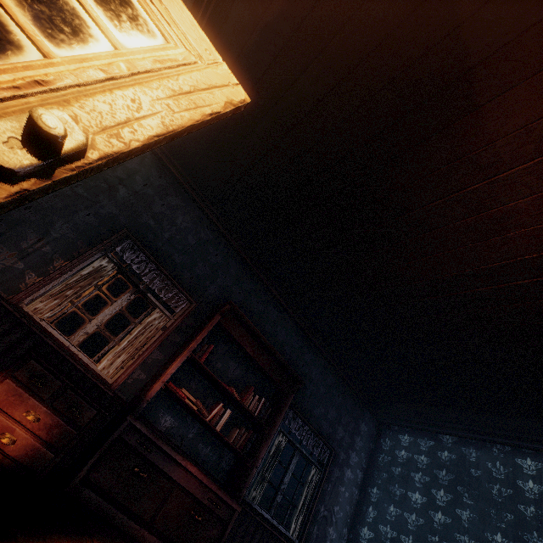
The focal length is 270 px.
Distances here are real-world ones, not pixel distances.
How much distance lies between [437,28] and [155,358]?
15.5ft

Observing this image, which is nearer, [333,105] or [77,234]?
[333,105]

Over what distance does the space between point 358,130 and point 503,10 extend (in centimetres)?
130

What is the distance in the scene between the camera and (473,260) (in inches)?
128

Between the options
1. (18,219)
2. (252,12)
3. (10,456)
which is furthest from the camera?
(18,219)

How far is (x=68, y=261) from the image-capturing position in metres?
3.52

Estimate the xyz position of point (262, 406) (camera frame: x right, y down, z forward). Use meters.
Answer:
(-0.15, 2.21, 4.43)

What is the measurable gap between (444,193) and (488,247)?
82cm

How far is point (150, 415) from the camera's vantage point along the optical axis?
3.64 m

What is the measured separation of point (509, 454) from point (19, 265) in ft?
25.5

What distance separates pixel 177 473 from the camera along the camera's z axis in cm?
324

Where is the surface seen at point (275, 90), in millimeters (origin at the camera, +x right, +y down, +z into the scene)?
(45, -2132, 3195)

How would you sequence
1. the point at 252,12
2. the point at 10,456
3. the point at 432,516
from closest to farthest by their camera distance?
the point at 10,456
the point at 252,12
the point at 432,516

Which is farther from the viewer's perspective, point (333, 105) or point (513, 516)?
point (513, 516)

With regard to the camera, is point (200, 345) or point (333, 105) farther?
point (200, 345)

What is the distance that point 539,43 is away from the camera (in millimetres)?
2033

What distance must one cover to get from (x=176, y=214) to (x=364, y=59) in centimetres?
340

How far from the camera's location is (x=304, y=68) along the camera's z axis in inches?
114

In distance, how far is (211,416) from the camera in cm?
388

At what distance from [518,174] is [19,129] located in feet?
11.7

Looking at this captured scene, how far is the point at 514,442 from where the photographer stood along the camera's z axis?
4578 millimetres

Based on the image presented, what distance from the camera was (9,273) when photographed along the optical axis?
3141 millimetres

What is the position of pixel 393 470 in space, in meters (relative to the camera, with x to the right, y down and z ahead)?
(2.47, 4.03, 5.50)
